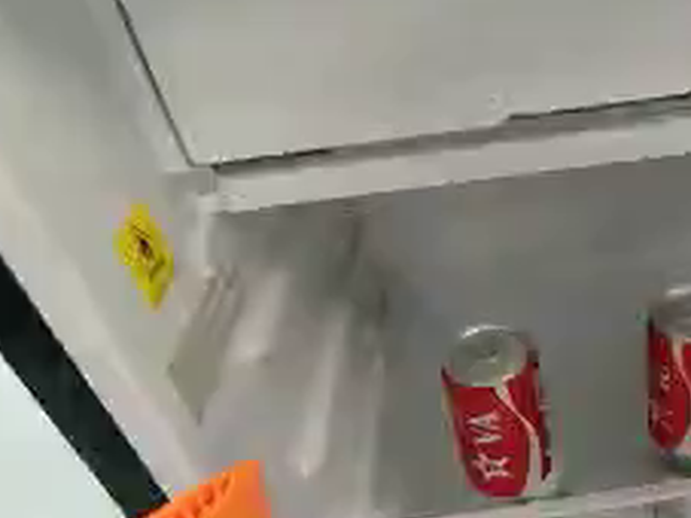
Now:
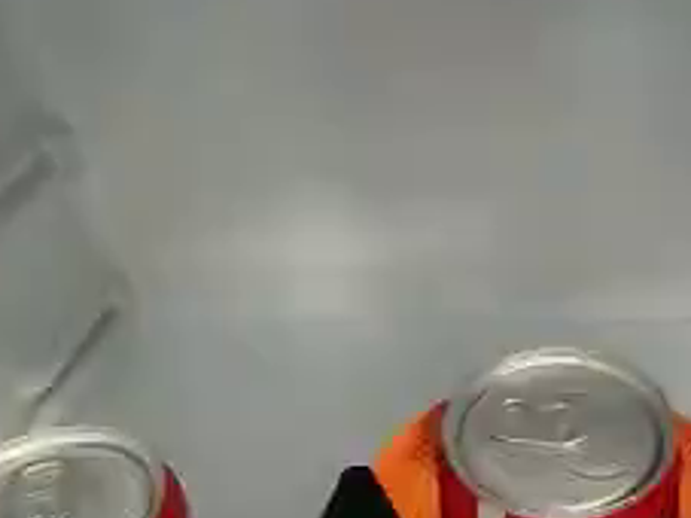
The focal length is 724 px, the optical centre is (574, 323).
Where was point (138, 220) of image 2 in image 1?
[389, 238]
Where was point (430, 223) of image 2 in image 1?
[556, 215]
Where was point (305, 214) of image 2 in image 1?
[483, 220]
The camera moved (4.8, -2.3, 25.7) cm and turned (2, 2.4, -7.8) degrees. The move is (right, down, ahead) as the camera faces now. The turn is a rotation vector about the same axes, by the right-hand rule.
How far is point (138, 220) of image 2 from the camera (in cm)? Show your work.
Match in image 1: (389, 238)
Lens distortion: small
Corrected for the turn = (389, 238) rotated by (-2, -2.4, 7.8) degrees = (369, 236)
Disparity in x = 369 - 138 = 231 px
Pixels from centre = 369 - 574 = -205 px
Depth = (focal length × move right - pixels from centre × move ahead) / disparity = (724 × 4.8 - (-205) × 25.7) / 231 = (3475.2 - (-5268.5)) / 231 = 8743.7 / 231 = 37.9 cm
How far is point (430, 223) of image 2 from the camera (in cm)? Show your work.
Match in image 1: (556, 215)
Lens distortion: small
Corrected for the turn = (556, 215) rotated by (-2, -2.4, 7.8) degrees = (539, 237)
Disparity in x = 539 - 430 = 109 px
Pixels from centre = 539 - 574 = -35 px
Depth = (focal length × move right - pixels from centre × move ahead) / disparity = (724 × 4.8 - (-35) × 25.7) / 109 = (3475.2 - (-899.5)) / 109 = 4374.7 / 109 = 40.1 cm
